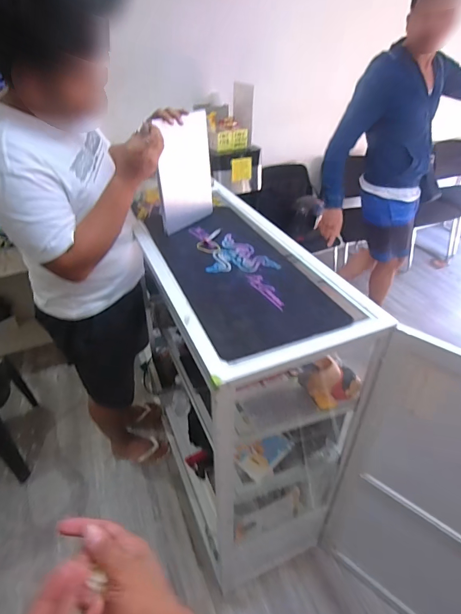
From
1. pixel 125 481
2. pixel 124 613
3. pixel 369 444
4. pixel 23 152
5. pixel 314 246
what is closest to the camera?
pixel 124 613

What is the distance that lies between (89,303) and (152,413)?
844 mm

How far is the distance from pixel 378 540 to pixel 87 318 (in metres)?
1.291

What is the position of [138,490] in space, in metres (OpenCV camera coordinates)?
(-0.375, 0.751, 1.493)

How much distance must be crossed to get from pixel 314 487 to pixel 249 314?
37.46 inches

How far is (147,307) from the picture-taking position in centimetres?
155.4

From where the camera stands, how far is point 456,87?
64.16 inches

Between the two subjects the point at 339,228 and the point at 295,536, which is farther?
the point at 339,228

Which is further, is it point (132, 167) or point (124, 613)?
point (132, 167)

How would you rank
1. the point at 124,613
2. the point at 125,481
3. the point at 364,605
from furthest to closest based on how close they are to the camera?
the point at 125,481 > the point at 364,605 > the point at 124,613

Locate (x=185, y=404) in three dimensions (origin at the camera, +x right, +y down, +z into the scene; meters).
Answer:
(-0.172, 0.369, 1.385)

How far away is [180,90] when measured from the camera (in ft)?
6.813

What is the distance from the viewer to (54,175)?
812mm

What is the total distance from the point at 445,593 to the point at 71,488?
53.48 inches

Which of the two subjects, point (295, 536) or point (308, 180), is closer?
point (295, 536)

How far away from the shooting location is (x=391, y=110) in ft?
4.991

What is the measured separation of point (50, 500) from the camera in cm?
142.0

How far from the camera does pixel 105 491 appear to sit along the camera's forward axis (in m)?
1.480

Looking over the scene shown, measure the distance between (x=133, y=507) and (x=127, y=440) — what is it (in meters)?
0.268

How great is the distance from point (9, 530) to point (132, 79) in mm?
2222

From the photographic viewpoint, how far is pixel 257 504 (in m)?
1.004

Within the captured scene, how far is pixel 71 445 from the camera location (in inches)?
64.49

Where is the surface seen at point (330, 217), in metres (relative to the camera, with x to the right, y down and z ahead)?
(0.450, -0.405, 1.653)
